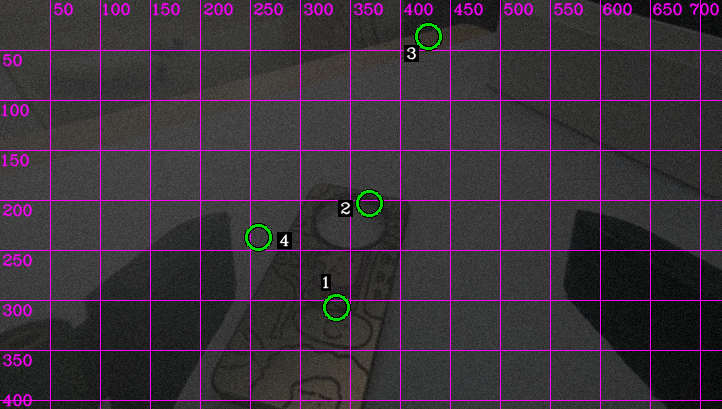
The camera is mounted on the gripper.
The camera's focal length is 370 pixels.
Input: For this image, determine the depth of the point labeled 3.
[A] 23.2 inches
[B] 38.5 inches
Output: [A] 23.2 inches
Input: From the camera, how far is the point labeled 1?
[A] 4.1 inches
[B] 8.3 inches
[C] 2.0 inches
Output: [B] 8.3 inches
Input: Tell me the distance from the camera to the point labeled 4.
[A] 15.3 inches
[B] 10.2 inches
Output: [B] 10.2 inches
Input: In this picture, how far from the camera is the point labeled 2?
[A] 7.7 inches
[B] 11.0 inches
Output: [B] 11.0 inches
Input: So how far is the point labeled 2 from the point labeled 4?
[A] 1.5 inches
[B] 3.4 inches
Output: [B] 3.4 inches
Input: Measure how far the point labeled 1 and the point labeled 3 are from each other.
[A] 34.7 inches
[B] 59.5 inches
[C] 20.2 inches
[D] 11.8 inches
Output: [C] 20.2 inches
